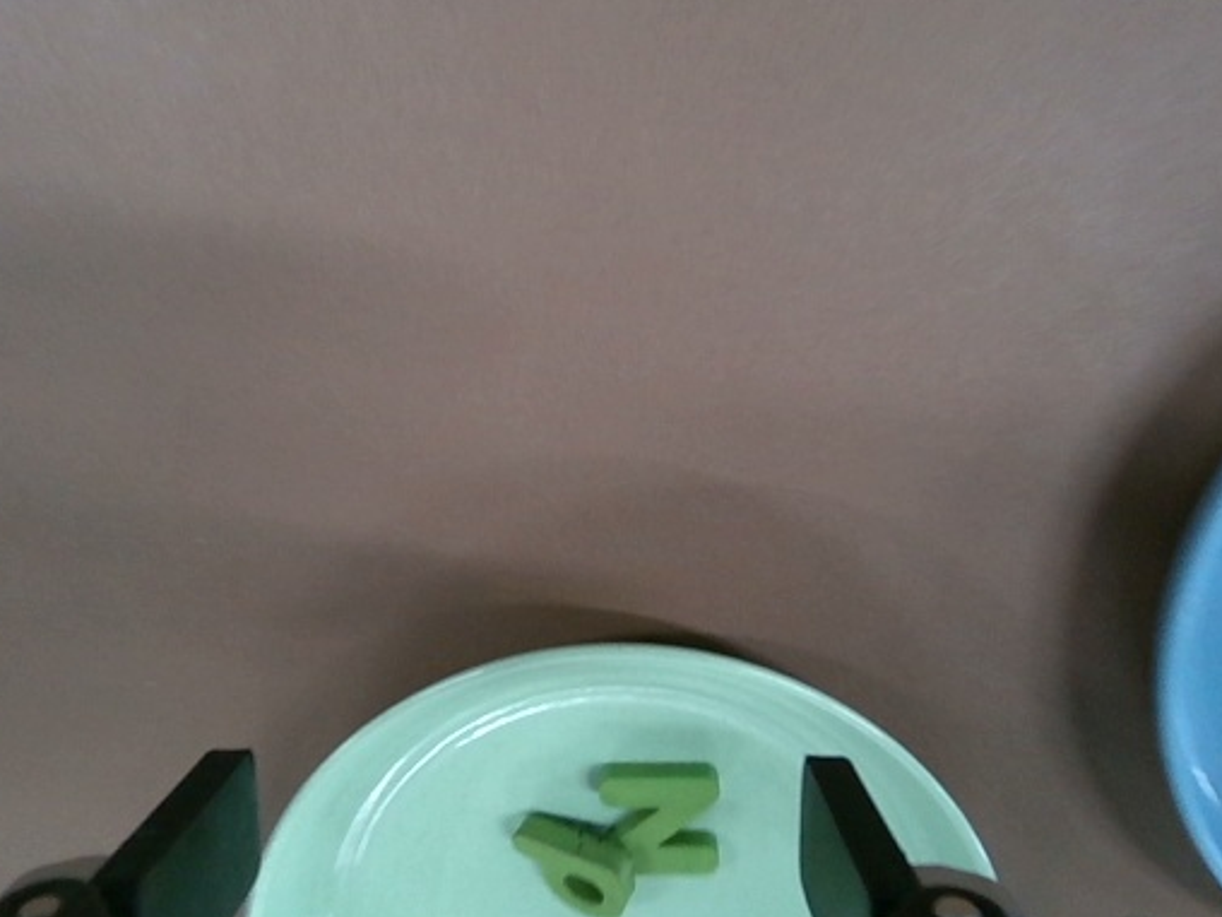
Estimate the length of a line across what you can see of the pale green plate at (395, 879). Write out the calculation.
Physical span ≈ 16.9 cm
Edges: (275, 833), (973, 833)
Span in the image = 973 − 275 = 698 px
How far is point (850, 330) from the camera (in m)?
0.223
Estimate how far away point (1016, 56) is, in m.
0.207
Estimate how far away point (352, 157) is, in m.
0.220
